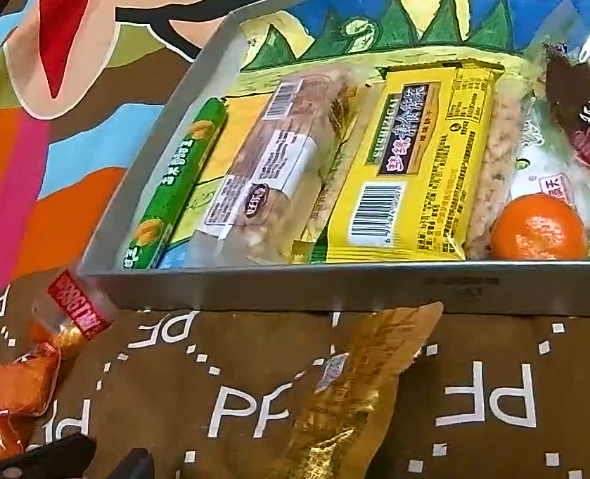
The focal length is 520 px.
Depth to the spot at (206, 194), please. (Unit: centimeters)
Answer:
30.4
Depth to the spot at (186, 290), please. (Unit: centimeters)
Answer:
22.5
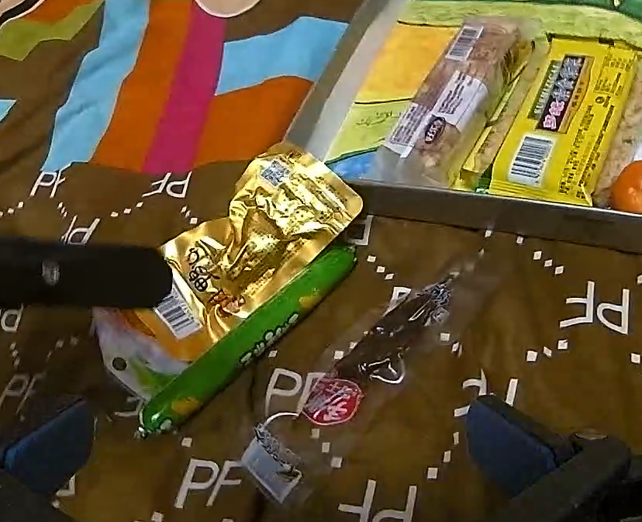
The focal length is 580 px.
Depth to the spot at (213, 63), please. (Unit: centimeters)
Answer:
45.5
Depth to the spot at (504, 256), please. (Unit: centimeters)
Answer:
27.4
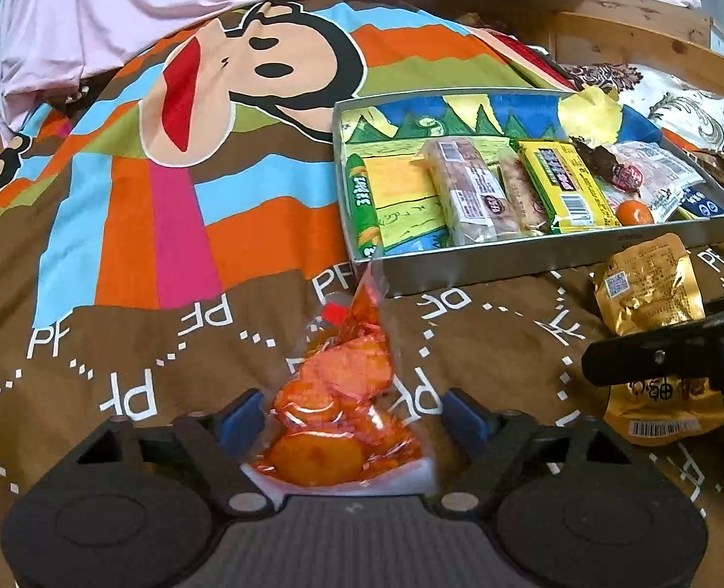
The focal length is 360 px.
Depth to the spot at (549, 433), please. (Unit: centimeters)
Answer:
8.3
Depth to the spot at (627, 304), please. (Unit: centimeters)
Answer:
14.6
